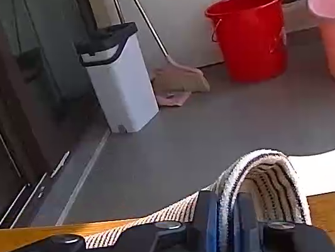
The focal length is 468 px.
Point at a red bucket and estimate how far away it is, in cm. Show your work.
Pixel: (249, 34)
Edges: (216, 41), (285, 33)
Apparent size = √((285 - 216)² + (41 - 33)²) = 69 px
Actual size ≈ 29.2 cm
Distance from the camera = focal length × actual size / apparent size = 468 × 29.2 / 69 = 198.1 cm
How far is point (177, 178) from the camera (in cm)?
145.7
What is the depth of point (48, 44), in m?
2.023
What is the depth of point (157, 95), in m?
2.018
